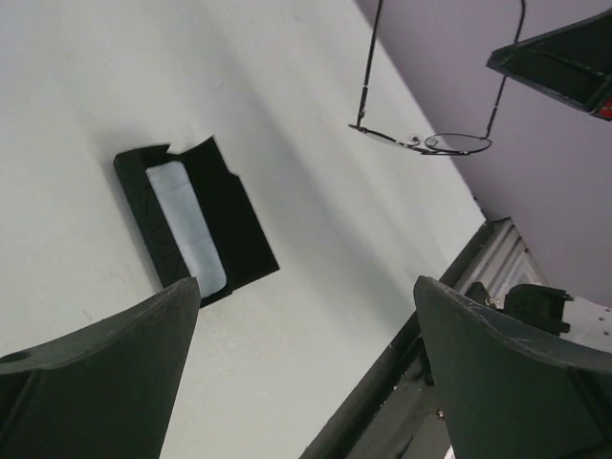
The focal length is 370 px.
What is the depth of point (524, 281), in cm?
72.6
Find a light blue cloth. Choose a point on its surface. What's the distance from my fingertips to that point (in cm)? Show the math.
Where the fingertips would meet: at (304, 276), depth ≈ 14.9 cm
Light blue cloth: at (186, 229), depth ≈ 37.4 cm
Ahead = object depth - fingertip depth = 37.4 - 14.9 = 22.5 cm
Right of the fingertips ≈ -12.1 cm
Down from the fingertips ≈ -2.0 cm
Distance = √(ahead² + right² + down²) = √(22.5² + (-12.1)² + (-2.0)²) = 25.6 cm
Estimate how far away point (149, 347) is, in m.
0.103
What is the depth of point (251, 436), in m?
0.360
